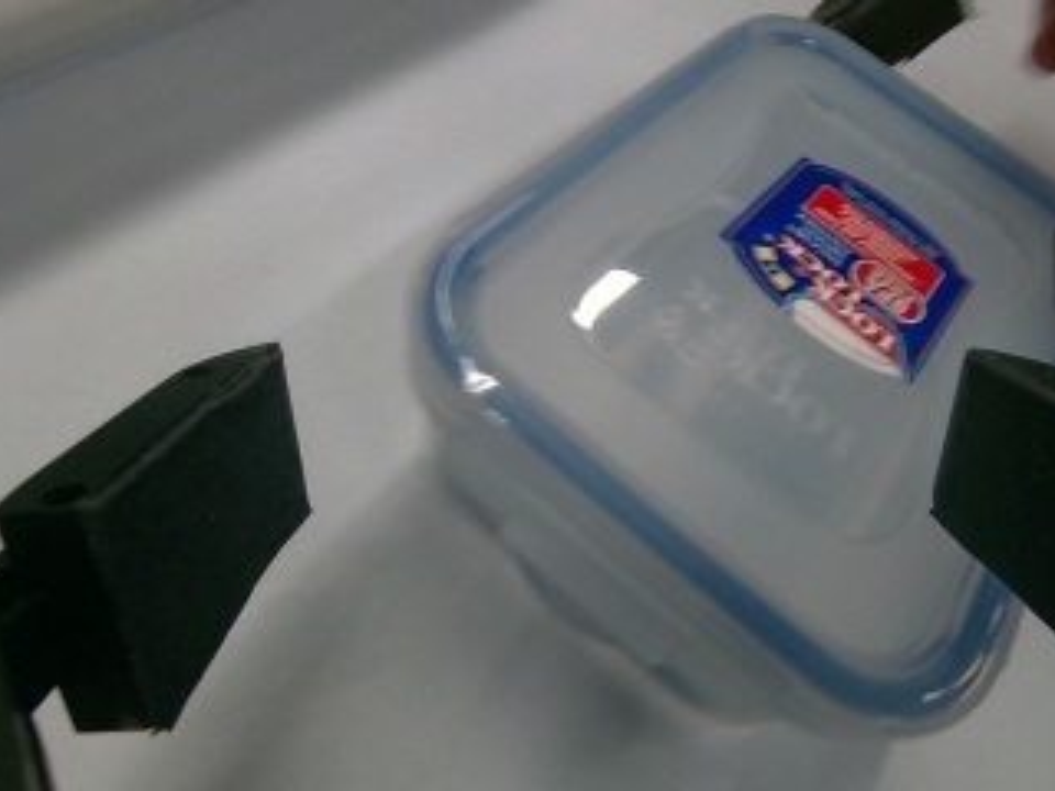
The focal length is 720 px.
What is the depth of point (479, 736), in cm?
11.7
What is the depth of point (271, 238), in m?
0.156
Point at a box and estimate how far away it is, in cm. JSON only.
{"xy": [730, 410], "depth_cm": 10.1}
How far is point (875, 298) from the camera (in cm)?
11.6
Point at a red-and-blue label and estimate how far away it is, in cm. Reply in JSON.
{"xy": [852, 268], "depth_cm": 11.8}
